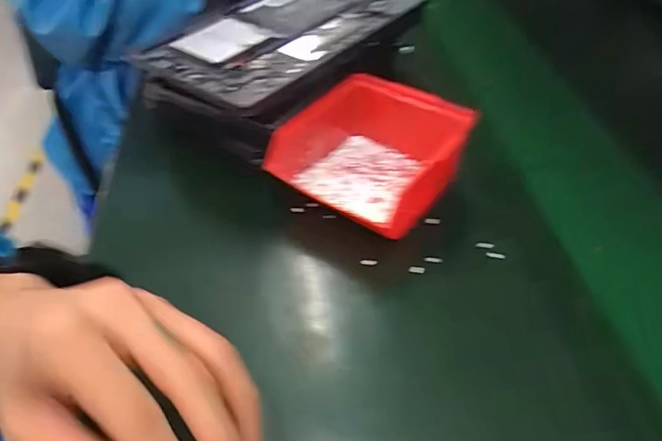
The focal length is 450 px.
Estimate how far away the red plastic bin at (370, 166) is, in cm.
38.8
